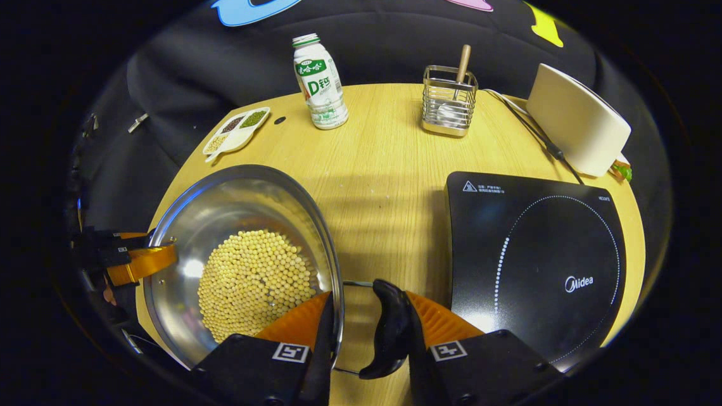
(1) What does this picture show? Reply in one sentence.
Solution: A gripper with orange and black fingers reaches over a table holding a metal pot of round yellowish beans, a black Midea cooktop, a bottle, a wire basket and a few other items.
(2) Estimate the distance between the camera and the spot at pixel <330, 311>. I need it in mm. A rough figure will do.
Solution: Looks like 104 mm.
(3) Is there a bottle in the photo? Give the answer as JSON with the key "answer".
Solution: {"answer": "yes"}
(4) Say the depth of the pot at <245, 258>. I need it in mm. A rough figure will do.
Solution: That's 194 mm.
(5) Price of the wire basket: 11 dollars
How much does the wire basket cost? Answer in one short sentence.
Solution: The wire basket costs 11 dollars.
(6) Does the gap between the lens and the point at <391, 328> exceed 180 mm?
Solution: no
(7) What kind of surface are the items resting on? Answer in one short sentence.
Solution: They are on a light wood-coloured tabletop.
